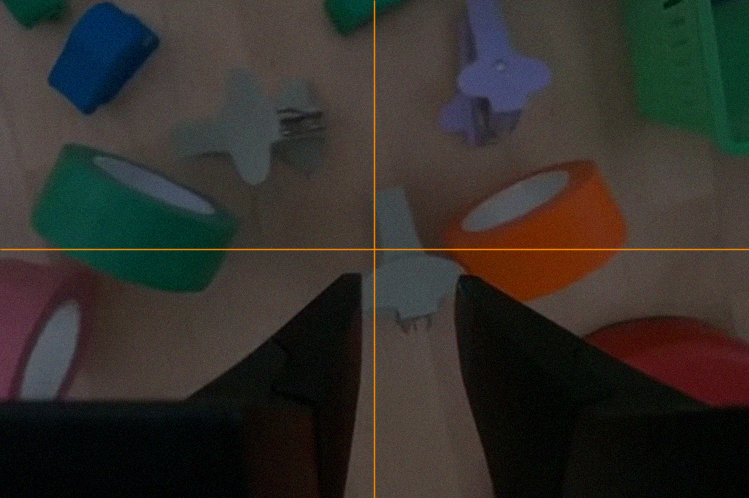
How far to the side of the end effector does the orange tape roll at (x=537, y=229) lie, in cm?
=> right 4.4 cm
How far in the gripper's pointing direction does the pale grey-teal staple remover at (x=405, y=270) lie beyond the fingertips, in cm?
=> 6.5 cm
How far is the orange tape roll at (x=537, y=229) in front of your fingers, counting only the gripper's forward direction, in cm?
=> 5.5 cm
